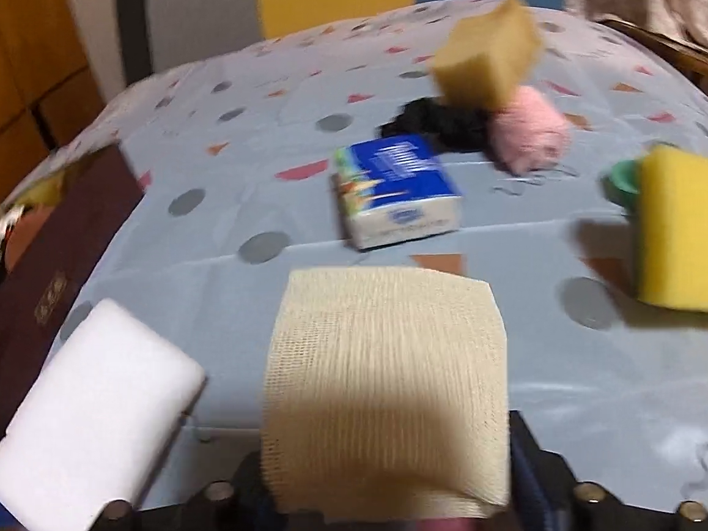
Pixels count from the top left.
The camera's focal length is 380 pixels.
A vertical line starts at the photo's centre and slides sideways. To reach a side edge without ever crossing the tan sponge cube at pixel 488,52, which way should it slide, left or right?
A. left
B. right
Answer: A
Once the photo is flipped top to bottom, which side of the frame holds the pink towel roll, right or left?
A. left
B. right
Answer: B
